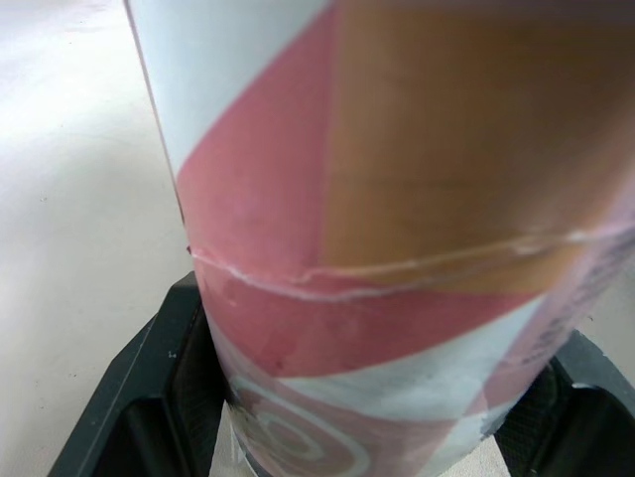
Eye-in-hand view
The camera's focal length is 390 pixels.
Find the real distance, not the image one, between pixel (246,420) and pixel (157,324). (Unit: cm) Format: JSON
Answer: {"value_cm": 2.4}
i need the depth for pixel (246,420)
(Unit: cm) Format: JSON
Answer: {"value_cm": 7.1}
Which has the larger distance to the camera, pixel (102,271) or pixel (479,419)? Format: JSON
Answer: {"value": "pixel (102,271)"}
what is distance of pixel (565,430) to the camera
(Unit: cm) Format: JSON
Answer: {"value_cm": 6.1}
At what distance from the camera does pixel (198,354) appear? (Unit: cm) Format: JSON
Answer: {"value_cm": 6.6}
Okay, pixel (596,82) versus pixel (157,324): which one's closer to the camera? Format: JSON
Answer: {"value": "pixel (596,82)"}
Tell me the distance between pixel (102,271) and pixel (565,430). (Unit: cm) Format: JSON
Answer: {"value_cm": 12.3}
